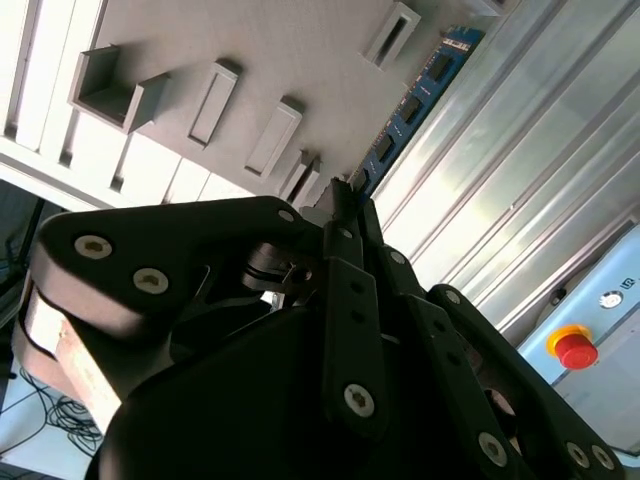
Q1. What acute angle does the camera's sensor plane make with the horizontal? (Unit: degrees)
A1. 31°.

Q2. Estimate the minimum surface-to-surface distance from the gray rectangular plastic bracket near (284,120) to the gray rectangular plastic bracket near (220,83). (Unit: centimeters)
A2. 3 cm.

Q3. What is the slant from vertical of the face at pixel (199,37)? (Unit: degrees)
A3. 90°.

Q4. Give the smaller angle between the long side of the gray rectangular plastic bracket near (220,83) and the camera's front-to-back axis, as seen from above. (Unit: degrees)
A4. 32°.

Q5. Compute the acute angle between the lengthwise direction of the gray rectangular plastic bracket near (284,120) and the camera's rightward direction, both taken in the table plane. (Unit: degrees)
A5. 59°.

